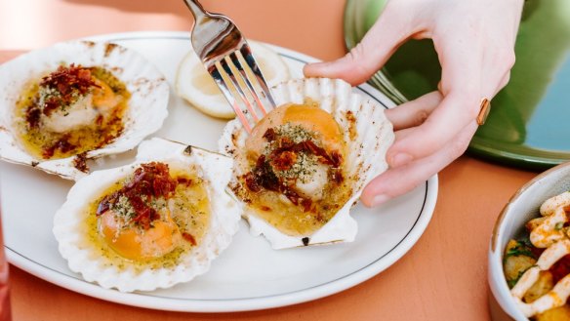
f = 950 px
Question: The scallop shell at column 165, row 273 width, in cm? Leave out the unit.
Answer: 9.1

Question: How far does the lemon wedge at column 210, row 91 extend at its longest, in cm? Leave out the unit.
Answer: 6.9

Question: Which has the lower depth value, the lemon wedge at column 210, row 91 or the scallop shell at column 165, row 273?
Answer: scallop shell

